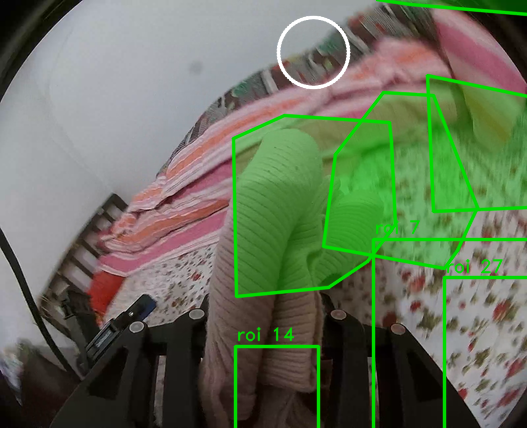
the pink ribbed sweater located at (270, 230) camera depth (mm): 71
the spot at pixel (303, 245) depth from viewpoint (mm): 83
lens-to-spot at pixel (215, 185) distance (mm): 506
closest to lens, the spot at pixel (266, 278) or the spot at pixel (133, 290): spot at pixel (266, 278)
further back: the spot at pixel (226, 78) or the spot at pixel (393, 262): spot at pixel (226, 78)
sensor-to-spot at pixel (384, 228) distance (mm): 253
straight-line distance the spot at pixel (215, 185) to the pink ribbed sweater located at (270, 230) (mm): 467
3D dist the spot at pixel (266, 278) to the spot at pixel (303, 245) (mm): 24
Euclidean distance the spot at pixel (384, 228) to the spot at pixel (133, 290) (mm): 798
